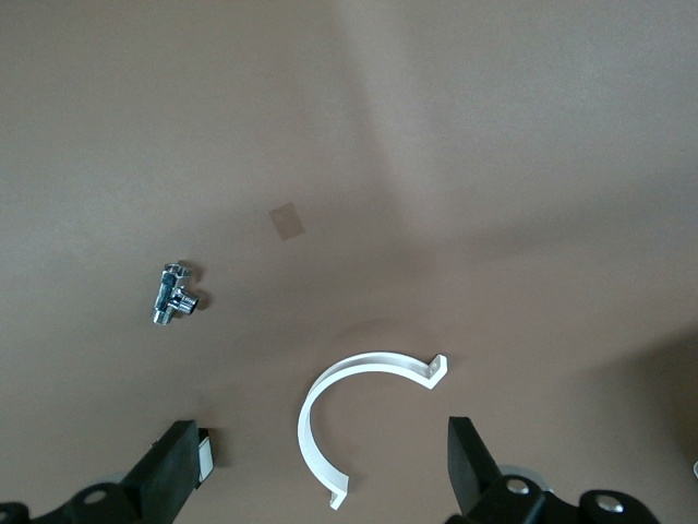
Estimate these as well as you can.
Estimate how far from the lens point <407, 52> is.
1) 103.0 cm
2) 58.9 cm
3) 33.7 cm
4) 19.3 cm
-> 3
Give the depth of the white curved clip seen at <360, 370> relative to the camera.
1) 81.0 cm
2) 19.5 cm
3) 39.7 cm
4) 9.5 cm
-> 3
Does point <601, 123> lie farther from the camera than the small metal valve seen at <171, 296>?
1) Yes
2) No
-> 2
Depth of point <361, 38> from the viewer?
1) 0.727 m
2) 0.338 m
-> 2
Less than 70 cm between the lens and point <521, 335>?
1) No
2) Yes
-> 2
